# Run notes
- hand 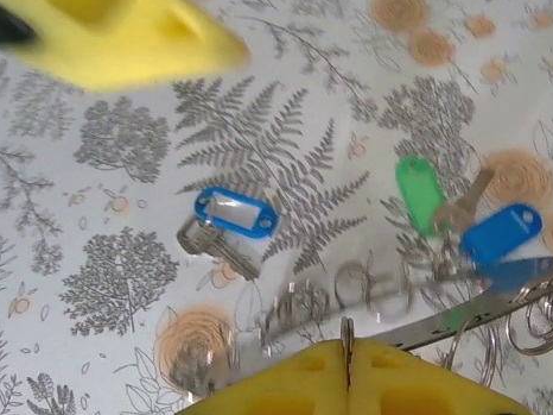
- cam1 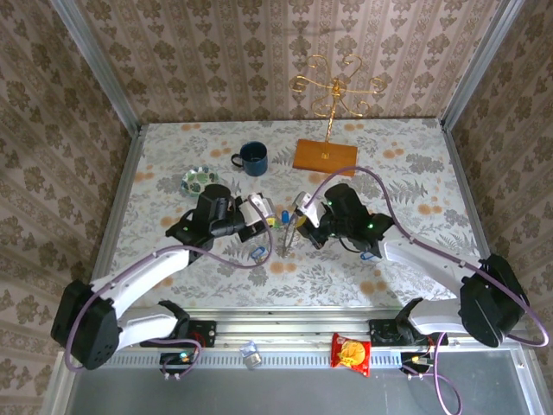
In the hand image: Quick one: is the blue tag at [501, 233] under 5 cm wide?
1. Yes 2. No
1
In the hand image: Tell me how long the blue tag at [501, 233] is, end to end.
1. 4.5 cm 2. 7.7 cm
1
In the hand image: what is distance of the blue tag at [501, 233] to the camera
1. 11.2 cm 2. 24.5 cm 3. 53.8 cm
2
